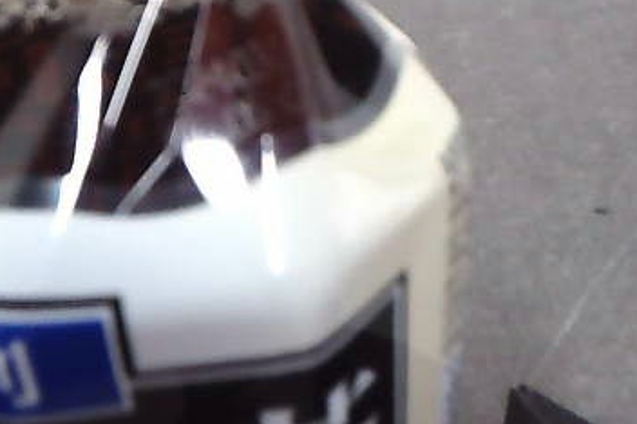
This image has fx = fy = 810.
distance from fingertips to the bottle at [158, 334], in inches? 2.6 inches
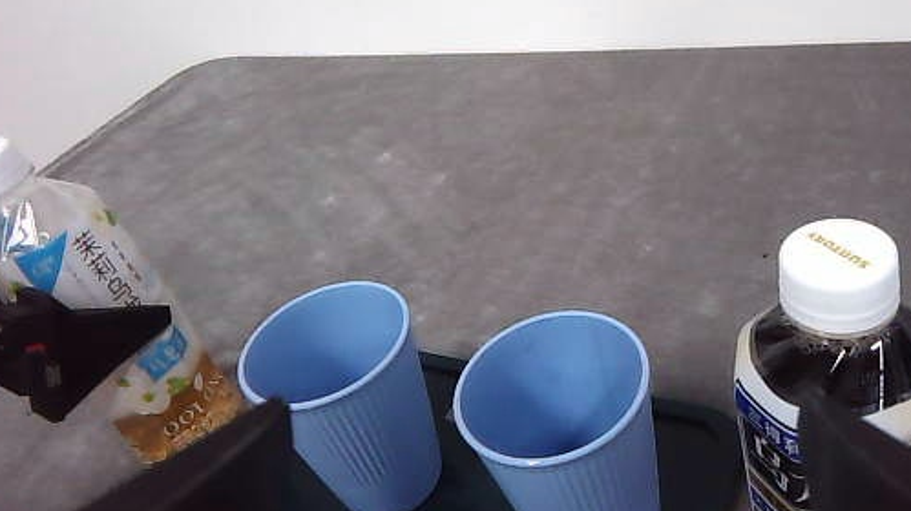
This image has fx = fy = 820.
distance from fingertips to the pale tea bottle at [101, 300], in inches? 14.7 inches
